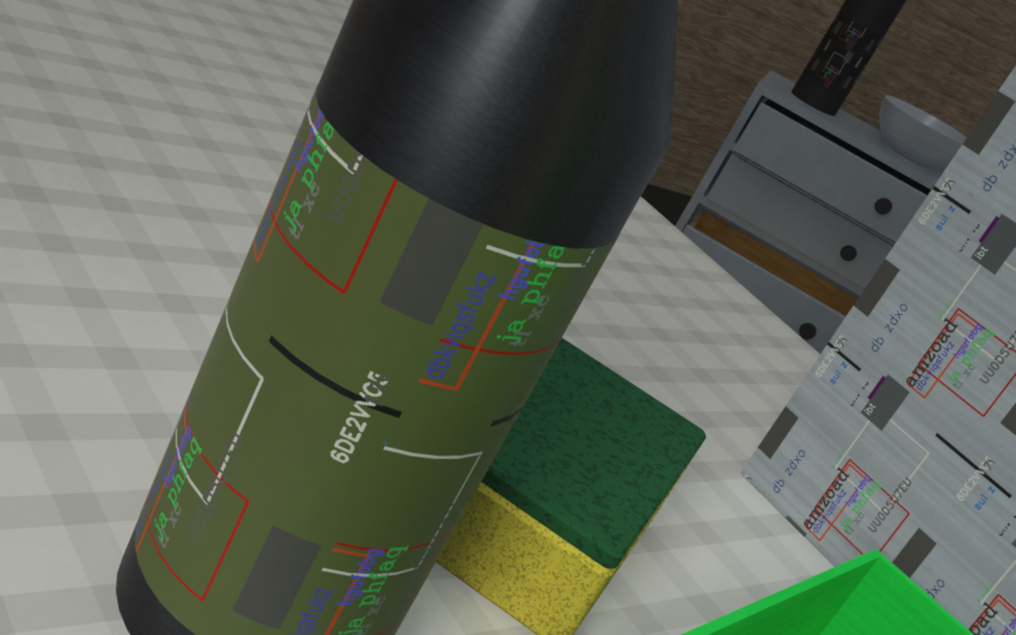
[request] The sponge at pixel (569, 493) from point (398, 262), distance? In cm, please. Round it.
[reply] around 14 centimetres
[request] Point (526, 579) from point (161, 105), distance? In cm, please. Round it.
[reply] around 31 centimetres
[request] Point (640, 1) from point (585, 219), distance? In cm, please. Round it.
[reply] around 4 centimetres
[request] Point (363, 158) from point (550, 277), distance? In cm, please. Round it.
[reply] around 4 centimetres
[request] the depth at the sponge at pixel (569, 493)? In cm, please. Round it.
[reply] around 33 centimetres
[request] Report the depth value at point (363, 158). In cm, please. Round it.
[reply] around 22 centimetres
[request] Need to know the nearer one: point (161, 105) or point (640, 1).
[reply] point (640, 1)
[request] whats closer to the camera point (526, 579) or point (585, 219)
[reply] point (585, 219)
